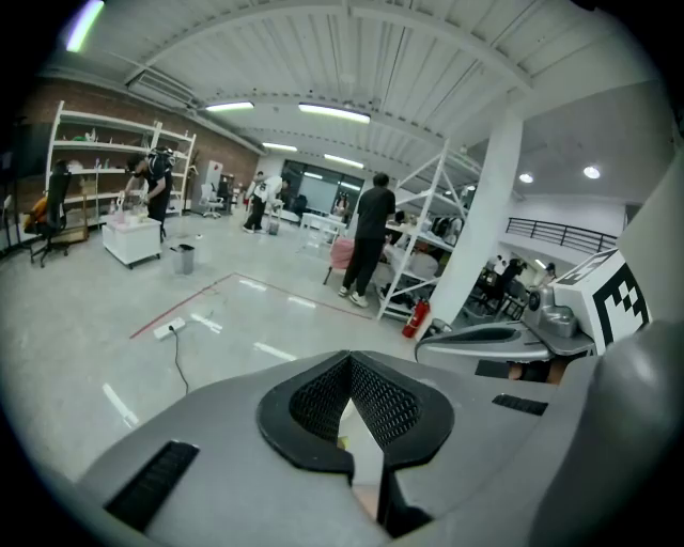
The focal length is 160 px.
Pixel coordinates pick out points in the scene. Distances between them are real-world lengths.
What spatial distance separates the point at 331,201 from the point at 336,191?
336 millimetres

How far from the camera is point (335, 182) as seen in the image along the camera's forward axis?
15.516 feet

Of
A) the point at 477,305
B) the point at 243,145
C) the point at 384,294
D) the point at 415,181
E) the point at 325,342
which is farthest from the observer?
the point at 243,145

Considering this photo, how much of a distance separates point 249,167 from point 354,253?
18.697 feet

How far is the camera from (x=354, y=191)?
15.635 feet

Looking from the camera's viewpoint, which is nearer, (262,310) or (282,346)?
(282,346)

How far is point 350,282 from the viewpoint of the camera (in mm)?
1940

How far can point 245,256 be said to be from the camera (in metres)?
2.012

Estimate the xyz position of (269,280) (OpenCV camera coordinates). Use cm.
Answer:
(-85.1, 7.9, 170.9)

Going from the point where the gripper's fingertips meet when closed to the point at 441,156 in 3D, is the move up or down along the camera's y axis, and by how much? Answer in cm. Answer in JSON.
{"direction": "up", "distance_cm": 111.6}

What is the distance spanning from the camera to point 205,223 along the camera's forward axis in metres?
2.720

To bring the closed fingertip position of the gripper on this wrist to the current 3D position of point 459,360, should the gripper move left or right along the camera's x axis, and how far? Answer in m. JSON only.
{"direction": "right", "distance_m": 0.083}

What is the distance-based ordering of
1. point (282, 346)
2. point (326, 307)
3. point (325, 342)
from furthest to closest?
point (326, 307) → point (325, 342) → point (282, 346)

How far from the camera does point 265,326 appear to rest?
1.105m

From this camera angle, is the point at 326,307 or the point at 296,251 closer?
the point at 326,307

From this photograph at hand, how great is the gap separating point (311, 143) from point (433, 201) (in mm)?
4361

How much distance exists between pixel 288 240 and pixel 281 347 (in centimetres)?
283.7

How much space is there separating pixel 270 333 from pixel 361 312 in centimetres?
97.6

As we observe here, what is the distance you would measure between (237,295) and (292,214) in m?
4.883

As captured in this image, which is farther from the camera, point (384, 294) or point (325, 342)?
point (384, 294)

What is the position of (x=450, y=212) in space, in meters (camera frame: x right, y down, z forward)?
(1.210, -0.714, 1.624)

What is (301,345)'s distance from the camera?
1.072 metres

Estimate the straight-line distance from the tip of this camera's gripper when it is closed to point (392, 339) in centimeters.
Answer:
154.1

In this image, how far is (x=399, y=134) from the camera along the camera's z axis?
2.490 meters

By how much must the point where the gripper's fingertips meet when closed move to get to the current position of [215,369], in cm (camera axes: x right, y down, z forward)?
(-71.8, 46.8, 55.2)

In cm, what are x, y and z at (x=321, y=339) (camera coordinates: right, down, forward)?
(-19.3, 51.1, 119.4)

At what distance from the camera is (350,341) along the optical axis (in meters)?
1.271
